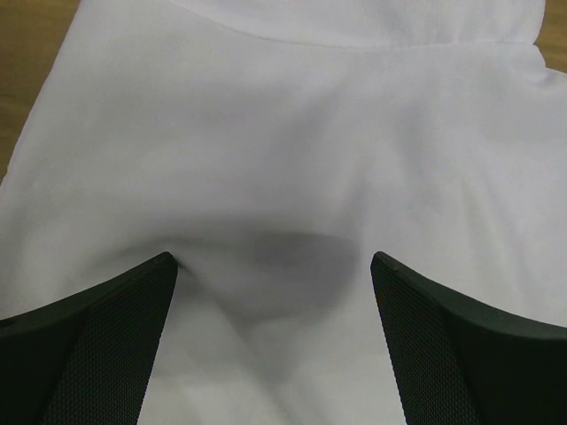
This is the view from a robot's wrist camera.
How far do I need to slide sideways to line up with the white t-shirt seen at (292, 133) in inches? 0.4 inches to the right
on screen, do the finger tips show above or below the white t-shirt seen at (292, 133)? below
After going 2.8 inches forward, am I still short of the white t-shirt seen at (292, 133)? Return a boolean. false
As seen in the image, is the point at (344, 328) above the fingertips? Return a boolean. false
